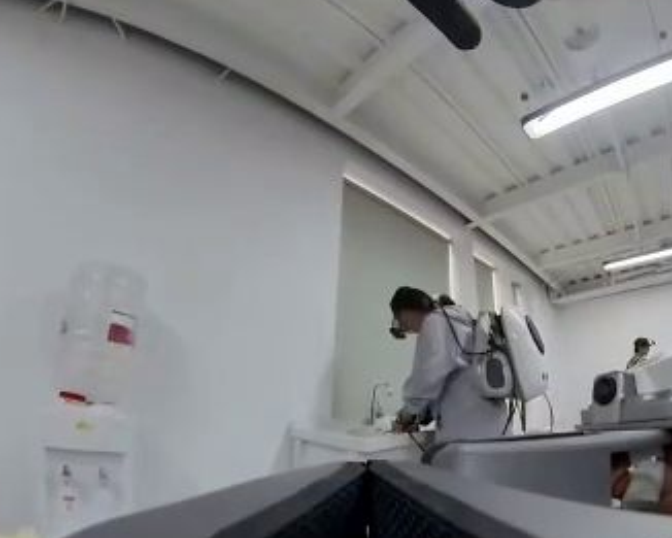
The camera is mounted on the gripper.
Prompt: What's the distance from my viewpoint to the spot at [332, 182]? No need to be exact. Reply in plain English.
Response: That's 2.2 m.

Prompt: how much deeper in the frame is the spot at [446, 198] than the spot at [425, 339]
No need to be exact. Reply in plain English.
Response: The spot at [446, 198] is farther by 1.4 m.

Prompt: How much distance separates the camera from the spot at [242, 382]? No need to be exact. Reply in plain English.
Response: That's 1.4 m.

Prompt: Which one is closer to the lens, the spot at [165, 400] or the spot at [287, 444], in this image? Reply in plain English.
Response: The spot at [165, 400], I think.

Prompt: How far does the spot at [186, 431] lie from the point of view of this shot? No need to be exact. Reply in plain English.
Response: 1.2 m from the camera.

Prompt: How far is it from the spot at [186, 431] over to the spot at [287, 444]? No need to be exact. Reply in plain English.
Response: Around 0.5 m, point to point.

